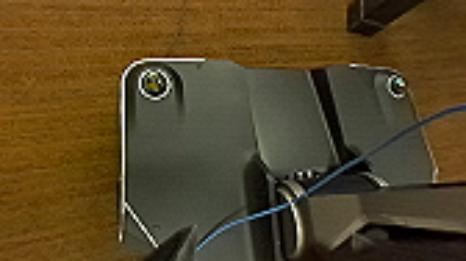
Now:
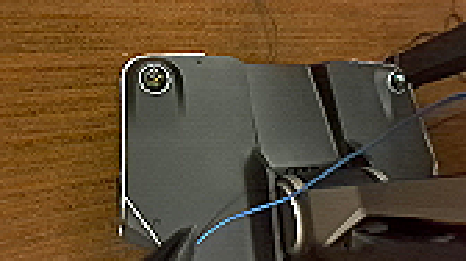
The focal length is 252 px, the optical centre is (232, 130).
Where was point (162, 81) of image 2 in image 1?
[162, 87]
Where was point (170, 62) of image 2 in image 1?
[170, 67]
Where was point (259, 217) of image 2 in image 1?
[259, 223]
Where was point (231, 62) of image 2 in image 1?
[231, 67]
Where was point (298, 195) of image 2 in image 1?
[298, 202]
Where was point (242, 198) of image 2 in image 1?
[242, 204]
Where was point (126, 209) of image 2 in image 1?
[126, 215]
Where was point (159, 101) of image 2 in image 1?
[159, 106]
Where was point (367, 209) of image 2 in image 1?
[368, 218]
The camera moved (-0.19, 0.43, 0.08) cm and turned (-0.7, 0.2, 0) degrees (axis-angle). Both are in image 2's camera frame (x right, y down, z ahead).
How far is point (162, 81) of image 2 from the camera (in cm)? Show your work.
Match in image 1: (162, 87)
Lens distortion: small
Without the rotation = (162, 87) rotated by (0.7, -0.2, 0) degrees = (161, 84)
Disparity in y = 84 - 81 = 3 px, too small to triangulate
Depth ~ 43.9 cm
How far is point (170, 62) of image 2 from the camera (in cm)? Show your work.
Match in image 1: (170, 67)
Lens distortion: small
Without the rotation = (170, 67) rotated by (0.7, -0.2, 0) degrees = (169, 64)
Disparity in y = 64 - 62 = 2 px, too small to triangulate
Depth ~ 45.6 cm
